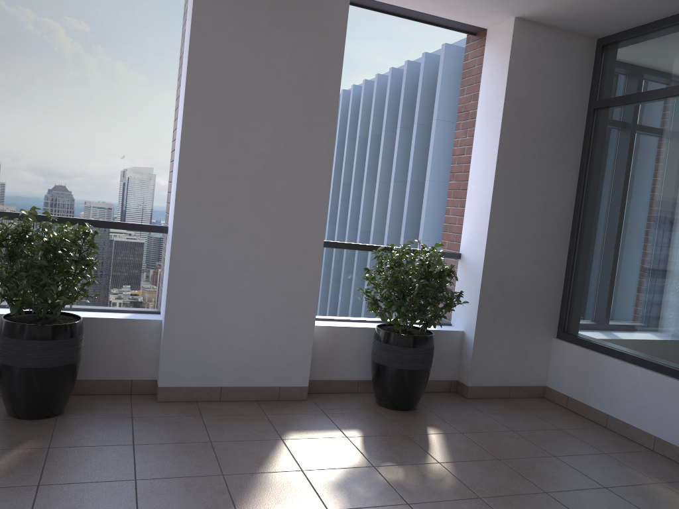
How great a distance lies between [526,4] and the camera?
161 inches

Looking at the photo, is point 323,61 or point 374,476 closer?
point 374,476

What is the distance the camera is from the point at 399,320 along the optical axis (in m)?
4.02

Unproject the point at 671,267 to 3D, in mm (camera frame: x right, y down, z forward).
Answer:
(2196, 86, 3891)

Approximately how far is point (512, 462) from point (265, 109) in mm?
2618

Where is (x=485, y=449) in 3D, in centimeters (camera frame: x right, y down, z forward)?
(88, 118, 355)

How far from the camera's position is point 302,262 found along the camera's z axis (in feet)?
13.0

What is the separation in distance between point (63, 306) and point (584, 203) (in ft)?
12.5

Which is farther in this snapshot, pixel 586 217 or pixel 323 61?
pixel 586 217

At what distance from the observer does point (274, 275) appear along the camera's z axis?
391 cm

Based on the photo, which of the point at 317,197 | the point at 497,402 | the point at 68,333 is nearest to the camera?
the point at 68,333

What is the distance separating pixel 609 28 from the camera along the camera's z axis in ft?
14.3

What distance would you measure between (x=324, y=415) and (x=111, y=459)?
1401mm

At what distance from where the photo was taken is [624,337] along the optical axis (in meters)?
4.19

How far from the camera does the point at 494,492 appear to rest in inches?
117

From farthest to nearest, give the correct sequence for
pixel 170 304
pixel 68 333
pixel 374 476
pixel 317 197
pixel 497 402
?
pixel 497 402 → pixel 317 197 → pixel 170 304 → pixel 68 333 → pixel 374 476

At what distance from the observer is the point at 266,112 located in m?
3.78

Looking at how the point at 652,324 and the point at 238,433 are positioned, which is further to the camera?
the point at 652,324

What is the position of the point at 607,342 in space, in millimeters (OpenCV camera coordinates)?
(1974, 653, 4339)

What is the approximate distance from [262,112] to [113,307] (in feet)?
5.32

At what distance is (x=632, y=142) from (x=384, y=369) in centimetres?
243

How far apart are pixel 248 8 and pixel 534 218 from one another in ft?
8.56

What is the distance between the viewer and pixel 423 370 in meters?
4.04
